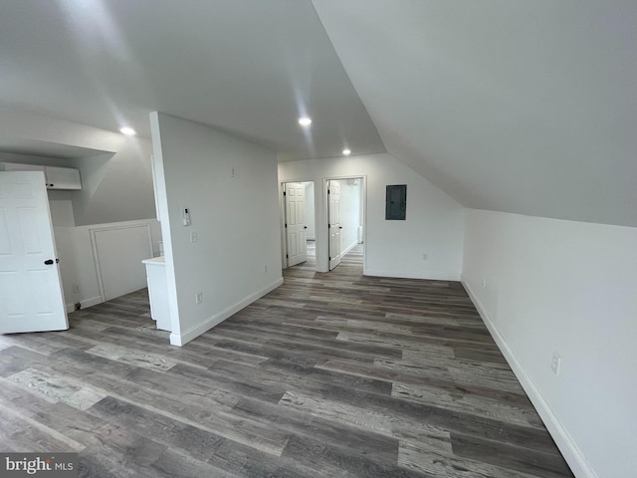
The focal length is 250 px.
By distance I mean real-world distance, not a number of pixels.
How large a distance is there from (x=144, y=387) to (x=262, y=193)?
2.88m

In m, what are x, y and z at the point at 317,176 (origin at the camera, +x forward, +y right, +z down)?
(5.18, -0.03, -1.30)

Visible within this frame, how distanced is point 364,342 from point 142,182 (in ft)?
13.2

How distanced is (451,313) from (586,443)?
2.06 m

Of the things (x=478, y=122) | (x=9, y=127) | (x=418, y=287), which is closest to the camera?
(x=478, y=122)

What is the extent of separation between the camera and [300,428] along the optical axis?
5.47 ft

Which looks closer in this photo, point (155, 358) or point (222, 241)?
point (155, 358)

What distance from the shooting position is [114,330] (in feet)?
10.1

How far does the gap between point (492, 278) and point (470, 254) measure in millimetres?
1241

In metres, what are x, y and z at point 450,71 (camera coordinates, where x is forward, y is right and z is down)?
(1.00, 0.53, -0.68)

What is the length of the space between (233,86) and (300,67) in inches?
23.1

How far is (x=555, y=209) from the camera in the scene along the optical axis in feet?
5.00

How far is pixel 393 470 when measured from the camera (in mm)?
1392

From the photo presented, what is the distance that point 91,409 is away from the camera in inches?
73.4

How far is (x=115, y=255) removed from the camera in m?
4.24

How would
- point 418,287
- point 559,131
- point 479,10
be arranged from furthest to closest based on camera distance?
point 418,287 → point 559,131 → point 479,10

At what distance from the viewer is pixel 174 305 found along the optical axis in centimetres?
265

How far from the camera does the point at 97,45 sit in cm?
142

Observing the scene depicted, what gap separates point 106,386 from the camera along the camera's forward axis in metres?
2.10

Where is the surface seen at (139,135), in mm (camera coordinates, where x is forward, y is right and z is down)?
(3381, -2437, -1405)

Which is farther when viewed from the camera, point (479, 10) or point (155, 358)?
point (155, 358)

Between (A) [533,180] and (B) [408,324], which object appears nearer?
(A) [533,180]

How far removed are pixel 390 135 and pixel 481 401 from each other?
2718 millimetres
